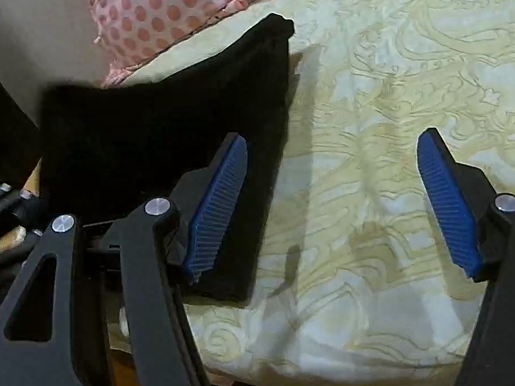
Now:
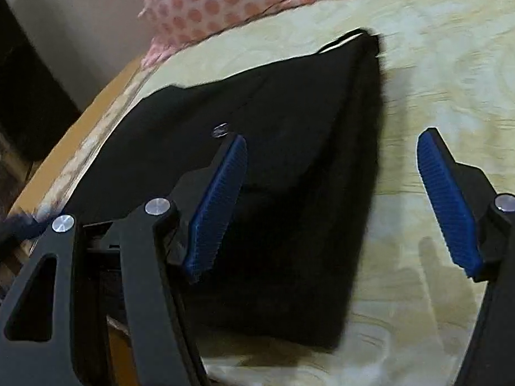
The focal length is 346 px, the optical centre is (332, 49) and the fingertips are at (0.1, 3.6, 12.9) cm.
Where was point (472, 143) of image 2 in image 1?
[364, 100]
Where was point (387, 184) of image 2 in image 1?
[293, 148]
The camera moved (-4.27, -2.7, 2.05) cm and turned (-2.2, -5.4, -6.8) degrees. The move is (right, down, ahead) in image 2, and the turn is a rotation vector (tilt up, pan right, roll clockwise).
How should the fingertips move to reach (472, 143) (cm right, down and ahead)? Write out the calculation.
Same point in image 1: (364, 100)
Lens distortion: too large to triangulate
Estimated depth ≈ 17.6 cm
Right of the camera ≈ 7.8 cm
Down from the camera ≈ 5.2 cm
From the fingertips = (right, down, depth) - fingertips = (7.8, 5.2, 17.6) - (0.1, 3.6, 12.9) = (7.7, 1.6, 4.7) cm
Between the fingers? no
